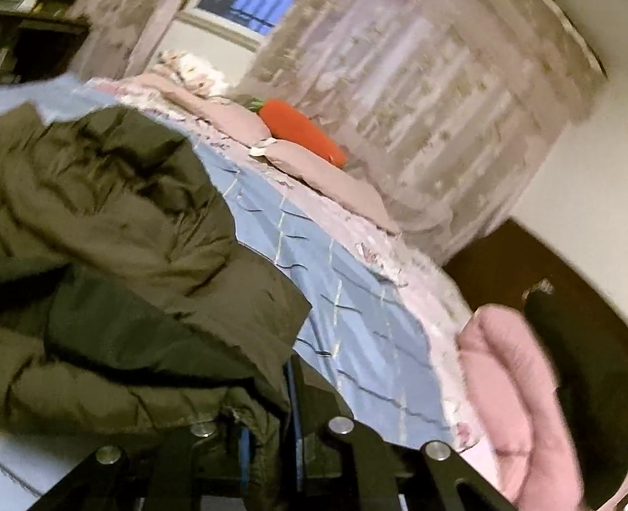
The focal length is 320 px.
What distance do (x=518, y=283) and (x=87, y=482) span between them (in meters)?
1.68

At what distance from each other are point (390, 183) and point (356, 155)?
240 mm

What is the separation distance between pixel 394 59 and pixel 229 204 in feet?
4.33

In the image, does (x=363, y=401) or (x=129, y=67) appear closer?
(x=363, y=401)

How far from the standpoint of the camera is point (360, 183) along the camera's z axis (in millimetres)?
1552

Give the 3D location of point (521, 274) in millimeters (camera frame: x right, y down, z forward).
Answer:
(1067, 64, 1360)

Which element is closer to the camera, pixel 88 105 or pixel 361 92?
pixel 88 105

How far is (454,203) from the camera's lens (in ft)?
5.57

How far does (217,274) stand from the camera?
0.34 meters

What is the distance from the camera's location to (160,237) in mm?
302

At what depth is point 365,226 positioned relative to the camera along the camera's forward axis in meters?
1.27

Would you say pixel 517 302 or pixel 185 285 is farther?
pixel 517 302

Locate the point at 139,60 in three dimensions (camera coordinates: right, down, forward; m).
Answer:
(-0.925, -1.146, 1.340)

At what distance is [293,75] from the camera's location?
4.719 ft

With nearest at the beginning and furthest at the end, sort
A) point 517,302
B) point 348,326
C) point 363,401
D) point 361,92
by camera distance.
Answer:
point 363,401
point 348,326
point 517,302
point 361,92

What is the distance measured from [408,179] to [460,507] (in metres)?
1.76

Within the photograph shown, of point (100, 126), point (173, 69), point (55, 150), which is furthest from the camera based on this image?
point (173, 69)

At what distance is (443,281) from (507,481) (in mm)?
1131

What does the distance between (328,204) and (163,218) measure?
94.6 cm

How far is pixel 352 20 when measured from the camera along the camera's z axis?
50.90 inches

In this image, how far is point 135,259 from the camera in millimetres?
264

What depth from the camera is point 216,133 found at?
1133 millimetres

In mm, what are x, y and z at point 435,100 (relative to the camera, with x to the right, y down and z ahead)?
(672, -837, 1469)
